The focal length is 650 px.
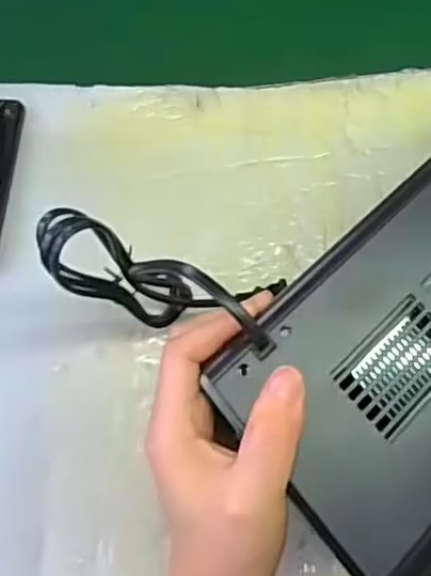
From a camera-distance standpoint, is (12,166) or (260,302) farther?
(12,166)

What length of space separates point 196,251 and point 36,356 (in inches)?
5.54

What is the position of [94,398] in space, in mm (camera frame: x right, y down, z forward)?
(-87, 75, 531)

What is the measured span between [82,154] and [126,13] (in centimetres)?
32.8

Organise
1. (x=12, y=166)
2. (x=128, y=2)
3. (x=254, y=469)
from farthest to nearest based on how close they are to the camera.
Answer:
(x=128, y=2)
(x=12, y=166)
(x=254, y=469)

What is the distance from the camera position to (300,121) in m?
0.58

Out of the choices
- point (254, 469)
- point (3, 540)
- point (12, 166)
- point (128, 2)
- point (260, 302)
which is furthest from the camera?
point (128, 2)

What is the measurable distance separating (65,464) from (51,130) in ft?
0.87

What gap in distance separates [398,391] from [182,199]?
295 millimetres

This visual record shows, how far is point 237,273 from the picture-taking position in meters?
0.55

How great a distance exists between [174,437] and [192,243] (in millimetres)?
248

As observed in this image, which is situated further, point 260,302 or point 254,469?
point 260,302

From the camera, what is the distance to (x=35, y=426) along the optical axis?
0.53 meters

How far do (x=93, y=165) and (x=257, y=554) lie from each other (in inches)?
13.96

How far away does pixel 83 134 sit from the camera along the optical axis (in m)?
0.57

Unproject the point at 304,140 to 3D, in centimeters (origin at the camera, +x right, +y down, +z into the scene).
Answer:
(8.0, -13.3, 57.2)

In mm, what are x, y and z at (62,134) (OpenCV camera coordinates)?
(-134, -136, 572)

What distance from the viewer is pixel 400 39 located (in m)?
0.77

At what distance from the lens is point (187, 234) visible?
55.4cm

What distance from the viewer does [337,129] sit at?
57.3cm

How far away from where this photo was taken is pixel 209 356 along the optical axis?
0.34 m

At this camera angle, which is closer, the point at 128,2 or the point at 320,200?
the point at 320,200

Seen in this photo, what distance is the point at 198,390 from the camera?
1.100ft
